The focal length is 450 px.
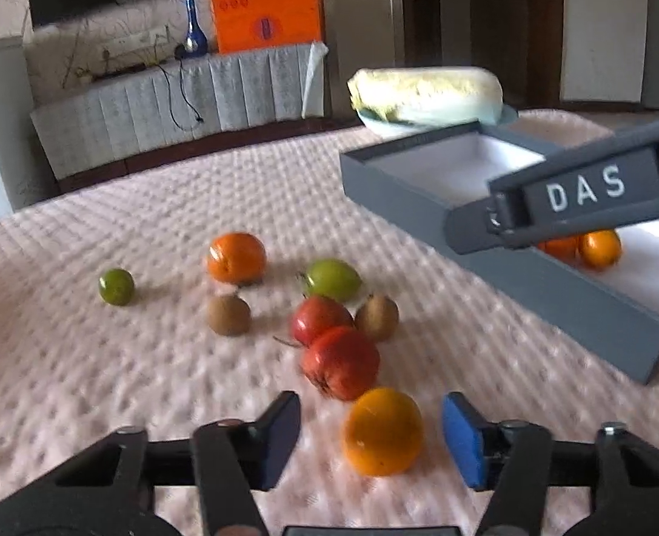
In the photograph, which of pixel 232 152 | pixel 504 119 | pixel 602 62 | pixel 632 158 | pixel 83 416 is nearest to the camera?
pixel 632 158

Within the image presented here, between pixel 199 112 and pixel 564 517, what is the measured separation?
181.7 centimetres

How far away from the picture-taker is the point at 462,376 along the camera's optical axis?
0.21 meters

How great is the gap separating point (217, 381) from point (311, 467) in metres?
0.08

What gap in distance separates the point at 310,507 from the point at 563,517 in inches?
4.02

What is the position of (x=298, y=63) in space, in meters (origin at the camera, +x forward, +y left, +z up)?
(1.666, 0.135, 0.808)

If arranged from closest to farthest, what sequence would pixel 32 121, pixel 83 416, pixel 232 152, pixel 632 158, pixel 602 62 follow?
pixel 632 158 → pixel 83 416 → pixel 232 152 → pixel 32 121 → pixel 602 62

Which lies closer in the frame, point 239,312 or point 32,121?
point 239,312

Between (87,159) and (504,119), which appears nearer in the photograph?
(504,119)

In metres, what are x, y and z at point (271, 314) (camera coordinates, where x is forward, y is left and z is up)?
(0.277, 0.036, -0.028)

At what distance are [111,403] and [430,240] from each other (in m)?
0.23

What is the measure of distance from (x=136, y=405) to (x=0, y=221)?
1.582 feet

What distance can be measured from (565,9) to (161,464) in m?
2.94

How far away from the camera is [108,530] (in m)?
0.06

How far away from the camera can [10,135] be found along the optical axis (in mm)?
1461

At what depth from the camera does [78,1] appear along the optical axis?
1582 mm

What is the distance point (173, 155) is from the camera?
5.751 ft

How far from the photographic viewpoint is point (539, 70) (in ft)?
8.14

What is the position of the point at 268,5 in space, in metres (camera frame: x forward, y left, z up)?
(1.533, 0.254, 1.012)

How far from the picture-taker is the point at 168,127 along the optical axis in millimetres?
1690

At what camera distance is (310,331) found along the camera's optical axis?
9.09 inches

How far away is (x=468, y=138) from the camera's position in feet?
1.49

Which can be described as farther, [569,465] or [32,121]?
[32,121]
